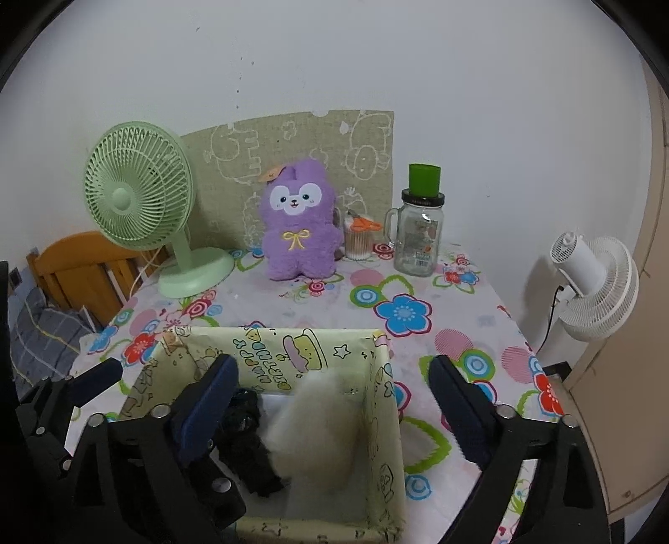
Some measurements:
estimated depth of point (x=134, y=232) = 30 cm
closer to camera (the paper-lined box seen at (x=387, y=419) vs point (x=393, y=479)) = point (x=393, y=479)
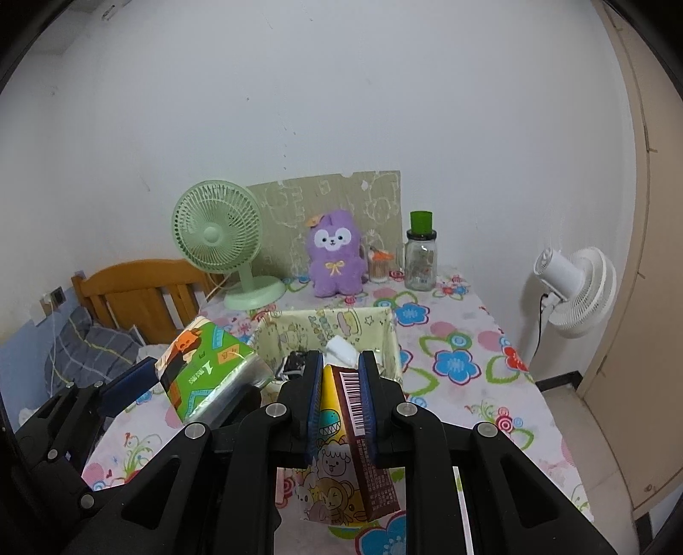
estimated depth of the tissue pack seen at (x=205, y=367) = 12 cm
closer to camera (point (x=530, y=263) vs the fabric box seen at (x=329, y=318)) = the fabric box seen at (x=329, y=318)
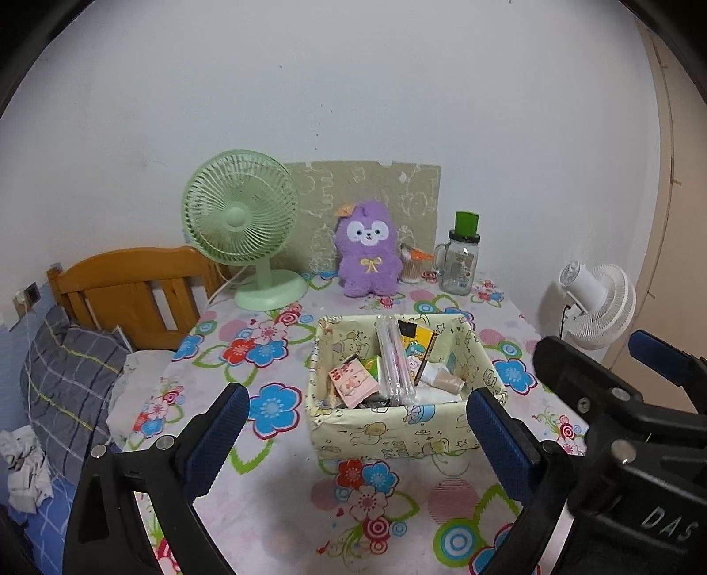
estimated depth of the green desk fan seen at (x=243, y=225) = 41 cm
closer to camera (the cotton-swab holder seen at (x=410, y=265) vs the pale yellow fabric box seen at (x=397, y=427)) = the pale yellow fabric box
